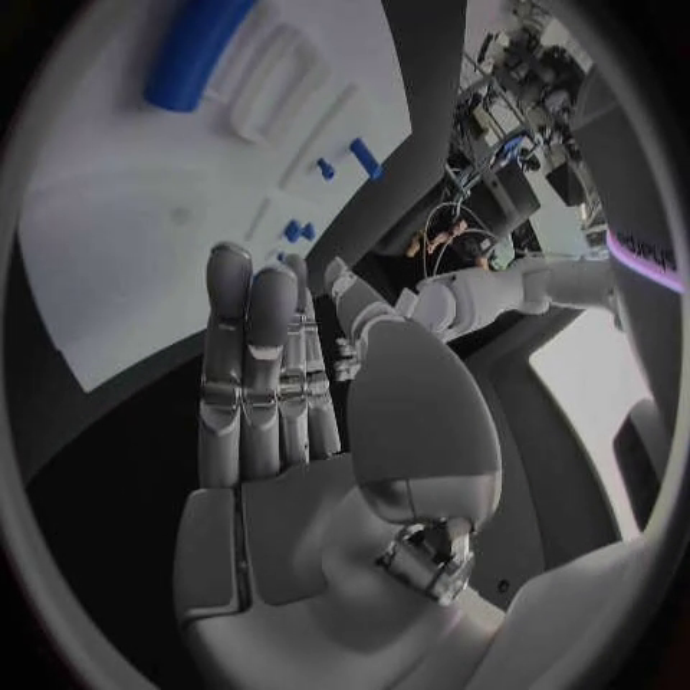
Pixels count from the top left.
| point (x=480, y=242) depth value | 938 mm. |
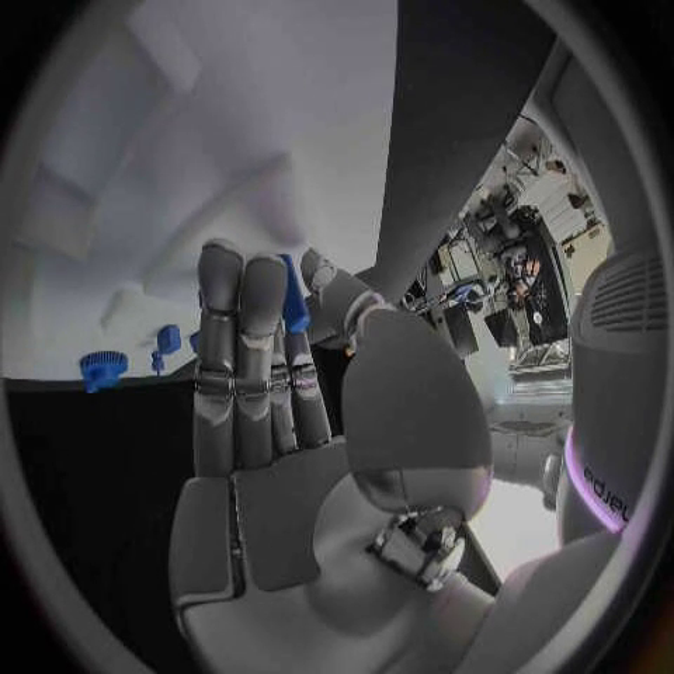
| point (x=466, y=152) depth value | 90 mm. |
